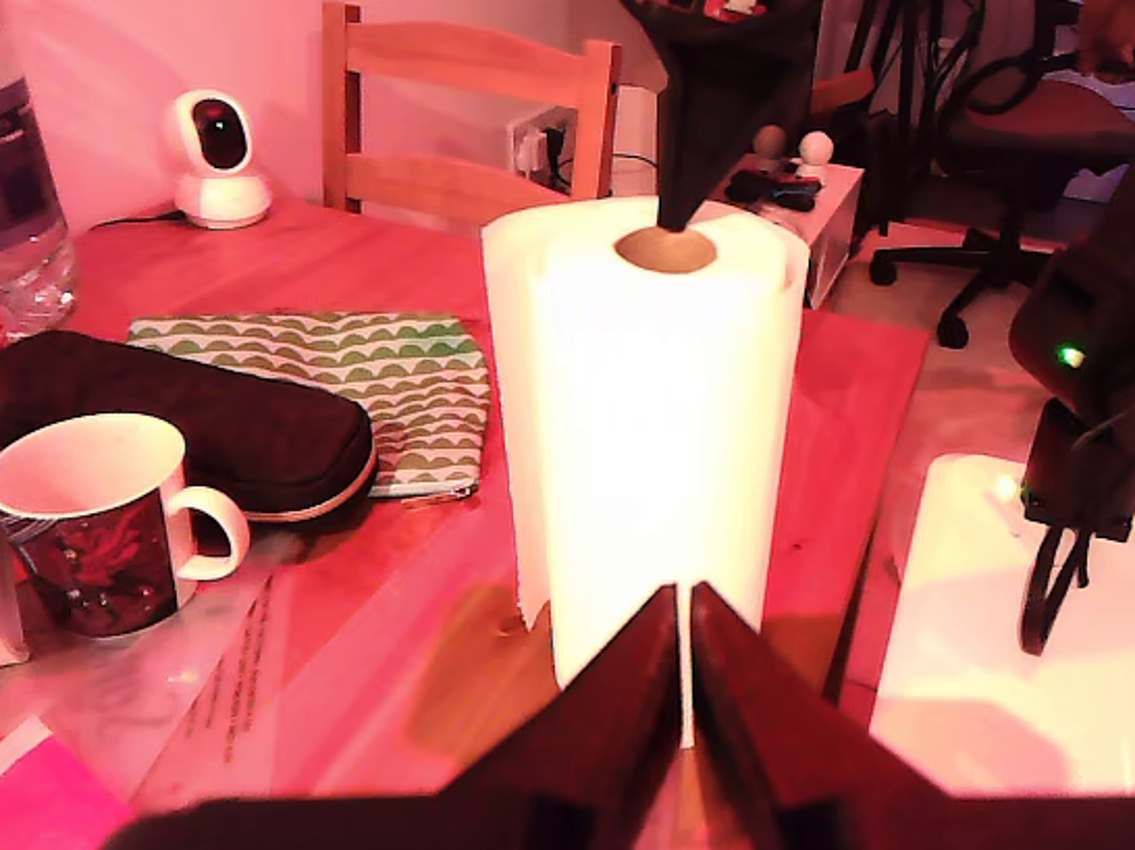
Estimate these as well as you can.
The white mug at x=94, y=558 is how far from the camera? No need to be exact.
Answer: Approximately 42 centimeters
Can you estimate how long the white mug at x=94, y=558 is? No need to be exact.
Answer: Approximately 11 centimeters
